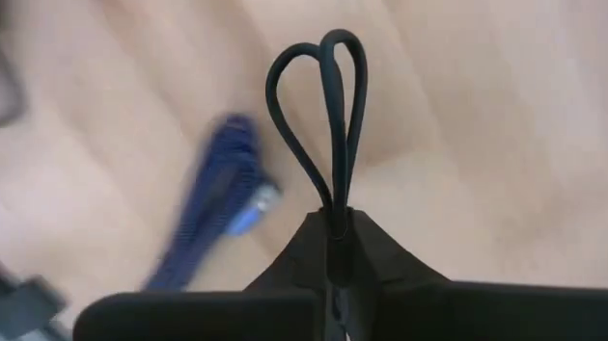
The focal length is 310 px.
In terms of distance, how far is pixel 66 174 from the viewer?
14.1 centimetres

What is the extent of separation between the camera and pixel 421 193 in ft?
0.396

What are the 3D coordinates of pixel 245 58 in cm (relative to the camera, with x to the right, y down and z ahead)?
(-2.1, -4.0, 11.1)

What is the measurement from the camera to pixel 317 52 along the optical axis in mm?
101

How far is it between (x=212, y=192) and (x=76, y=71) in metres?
0.071

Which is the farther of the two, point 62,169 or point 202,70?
point 62,169

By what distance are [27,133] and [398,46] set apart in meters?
0.159

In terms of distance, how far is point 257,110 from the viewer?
11.7 cm

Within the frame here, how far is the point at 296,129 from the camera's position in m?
0.118

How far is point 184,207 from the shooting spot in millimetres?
135

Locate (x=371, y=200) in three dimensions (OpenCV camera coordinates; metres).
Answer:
(0.027, 0.012, 0.125)

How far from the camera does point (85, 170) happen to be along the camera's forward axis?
0.139m

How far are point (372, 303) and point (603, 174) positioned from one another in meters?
0.103

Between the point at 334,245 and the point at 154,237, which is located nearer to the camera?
the point at 334,245

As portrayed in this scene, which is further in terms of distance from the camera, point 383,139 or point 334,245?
point 383,139

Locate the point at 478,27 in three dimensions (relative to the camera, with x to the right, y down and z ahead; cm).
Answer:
(5.5, -4.5, 9.8)

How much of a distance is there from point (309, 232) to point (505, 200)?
0.265 feet

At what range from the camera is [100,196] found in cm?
14.3

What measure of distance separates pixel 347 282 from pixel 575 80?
9.6 centimetres

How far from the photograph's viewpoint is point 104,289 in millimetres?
166

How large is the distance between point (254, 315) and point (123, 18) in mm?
121

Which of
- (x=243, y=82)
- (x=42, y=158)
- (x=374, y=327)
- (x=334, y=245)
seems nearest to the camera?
(x=374, y=327)

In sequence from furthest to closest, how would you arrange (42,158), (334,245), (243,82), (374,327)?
(42,158), (243,82), (334,245), (374,327)
